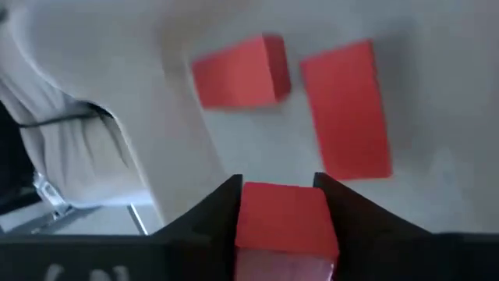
the red bar block near (338, 71) depth (from camera) = 0.12 m
the red bar block near (338, 71) maximum length = 0.06 m
width of the red bar block near (338, 71) = 0.03 m
